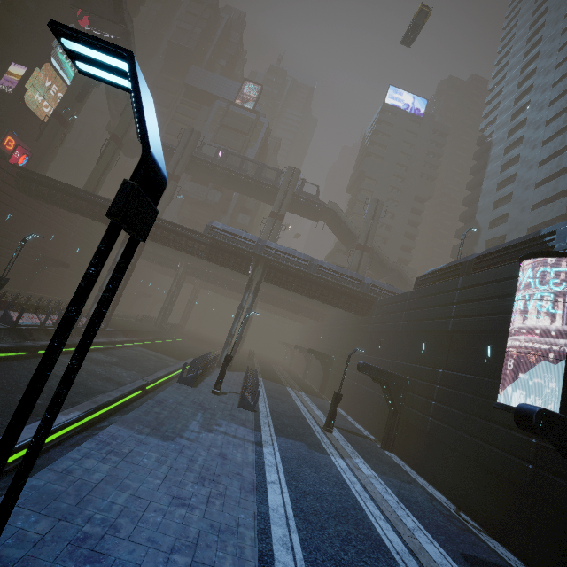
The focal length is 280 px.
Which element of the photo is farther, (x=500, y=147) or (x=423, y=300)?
(x=500, y=147)

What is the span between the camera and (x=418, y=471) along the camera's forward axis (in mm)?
16000

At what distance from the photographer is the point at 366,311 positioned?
30656mm

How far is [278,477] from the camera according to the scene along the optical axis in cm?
975

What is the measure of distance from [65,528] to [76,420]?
577cm

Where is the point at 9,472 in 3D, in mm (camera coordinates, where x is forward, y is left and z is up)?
(7246, 7008, -4835)

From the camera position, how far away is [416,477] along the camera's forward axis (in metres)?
15.3

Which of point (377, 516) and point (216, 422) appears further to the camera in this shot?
point (216, 422)

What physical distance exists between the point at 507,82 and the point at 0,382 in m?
70.4

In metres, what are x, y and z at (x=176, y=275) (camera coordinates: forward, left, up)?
(48.84, 18.39, 1.45)

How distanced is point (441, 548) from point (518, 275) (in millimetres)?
11461

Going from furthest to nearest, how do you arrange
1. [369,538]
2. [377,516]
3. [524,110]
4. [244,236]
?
1. [524,110]
2. [244,236]
3. [377,516]
4. [369,538]

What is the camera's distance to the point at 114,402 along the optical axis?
13.2 m

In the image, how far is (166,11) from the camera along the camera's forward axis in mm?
76375

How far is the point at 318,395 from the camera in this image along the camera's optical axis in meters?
33.8

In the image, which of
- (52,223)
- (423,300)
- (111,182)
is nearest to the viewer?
(423,300)

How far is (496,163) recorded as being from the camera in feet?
138

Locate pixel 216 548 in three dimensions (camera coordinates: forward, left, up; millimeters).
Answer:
(5746, 1356, -5378)

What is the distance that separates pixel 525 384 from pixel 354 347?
20326mm

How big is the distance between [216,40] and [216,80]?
24.6m

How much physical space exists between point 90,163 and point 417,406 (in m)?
82.2

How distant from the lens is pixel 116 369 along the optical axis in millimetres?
19578

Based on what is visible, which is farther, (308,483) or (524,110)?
(524,110)
